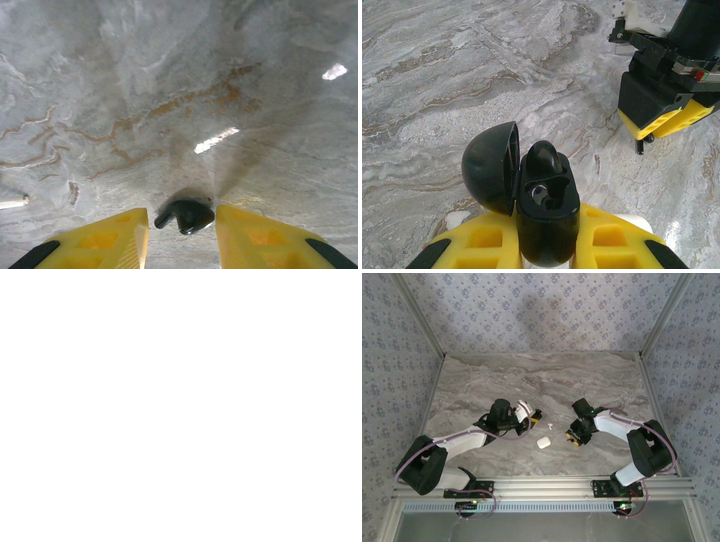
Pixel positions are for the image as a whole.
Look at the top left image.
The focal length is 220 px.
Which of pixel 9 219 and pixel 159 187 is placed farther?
pixel 9 219

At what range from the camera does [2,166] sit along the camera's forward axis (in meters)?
0.122

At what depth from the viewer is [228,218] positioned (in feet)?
0.254

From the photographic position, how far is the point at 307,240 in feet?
0.205

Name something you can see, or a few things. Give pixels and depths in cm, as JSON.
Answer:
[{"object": "white earbud", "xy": [12, 203], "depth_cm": 13.1}]

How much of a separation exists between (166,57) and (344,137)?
5.7cm

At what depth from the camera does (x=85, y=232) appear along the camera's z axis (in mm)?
71

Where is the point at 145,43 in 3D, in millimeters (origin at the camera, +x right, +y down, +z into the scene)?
(-10, -25, 61)

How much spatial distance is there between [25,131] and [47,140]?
11 millimetres

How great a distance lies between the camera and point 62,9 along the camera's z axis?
0.200 ft

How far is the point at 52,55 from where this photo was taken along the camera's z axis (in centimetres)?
7.1

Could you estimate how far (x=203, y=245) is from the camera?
12.0 centimetres

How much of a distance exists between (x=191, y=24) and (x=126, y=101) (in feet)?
0.108

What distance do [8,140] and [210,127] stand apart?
10.0 cm

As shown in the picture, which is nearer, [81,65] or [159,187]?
[81,65]

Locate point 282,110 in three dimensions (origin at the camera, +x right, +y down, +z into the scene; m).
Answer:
(0.030, -0.007, 0.063)

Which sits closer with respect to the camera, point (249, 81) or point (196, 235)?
point (249, 81)

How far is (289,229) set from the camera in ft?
0.227
